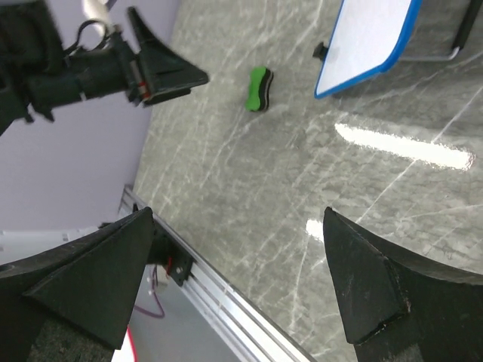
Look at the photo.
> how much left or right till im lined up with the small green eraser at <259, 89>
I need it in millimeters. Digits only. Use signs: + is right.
21
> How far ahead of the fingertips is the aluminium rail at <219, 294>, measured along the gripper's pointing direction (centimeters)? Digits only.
9.8
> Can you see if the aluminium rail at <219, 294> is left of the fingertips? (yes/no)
yes
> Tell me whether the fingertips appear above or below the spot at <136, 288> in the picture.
above
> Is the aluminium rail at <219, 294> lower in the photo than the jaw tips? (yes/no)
yes
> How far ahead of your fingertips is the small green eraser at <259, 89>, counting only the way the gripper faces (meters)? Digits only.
0.342
